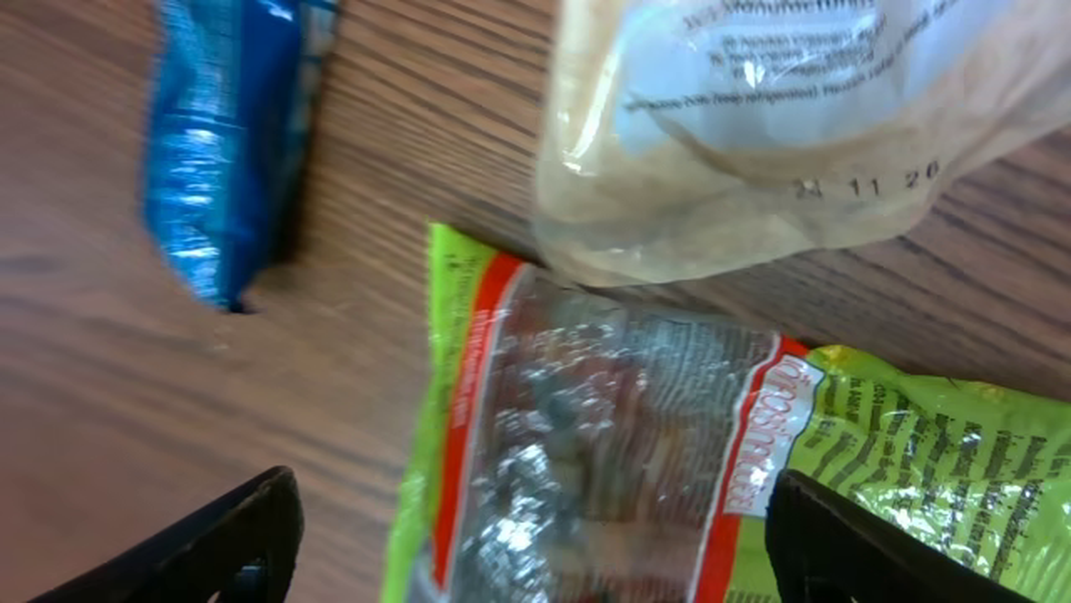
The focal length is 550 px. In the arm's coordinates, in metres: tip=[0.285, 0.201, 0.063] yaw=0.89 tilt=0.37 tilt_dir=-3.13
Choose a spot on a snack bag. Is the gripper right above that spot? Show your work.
Snack bag: at (767, 126)
Going straight down, the gripper lands at: (585, 389)
Offset right in the image ≈ 0.038 m
Offset up in the image ≈ 0.066 m
Image right, in the arm's axes = (cos(yaw), sin(yaw)) = (cos(0.89), sin(0.89)) = (0.629, 0.777)
Image up, in the arm's axes = (-sin(yaw), cos(yaw)) = (-0.777, 0.629)
Move = offset right · image right + offset up · image up = 0.038 · (0.629, 0.777) + 0.066 · (-0.777, 0.629) = (-0.027, 0.071) m
Goal = tip + move = (0.285, 0.201) + (-0.027, 0.071) = (0.258, 0.272) m
Distance to move = √((-0.027)² + 0.071²) = 0.076 m
Lined up (within 0.02 m)? 0.076 ≥ 0.02, so no
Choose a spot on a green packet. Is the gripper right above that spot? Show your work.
Green packet: at (620, 416)
Going straight down, the gripper lands at: (585, 389)
Offset right in the image ≈ 0.010 m
Offset up in the image ≈ -0.007 m
Image right, in the arm's axes = (cos(yaw), sin(yaw)) = (cos(0.89), sin(0.89)) = (0.629, 0.777)
Image up, in the arm's axes = (-sin(yaw), cos(yaw)) = (-0.777, 0.629)
Move = offset right · image right + offset up · image up = 0.010 · (0.629, 0.777) + (-0.007) · (-0.777, 0.629) = (0.012, 0.003) m
Goal = tip + move = (0.285, 0.201) + (0.012, 0.003) = (0.297, 0.204) m
Distance to move = √(0.012² + 0.003²) = 0.012 m
Lined up (within 0.02 m)? 0.012 < 0.02, so yes
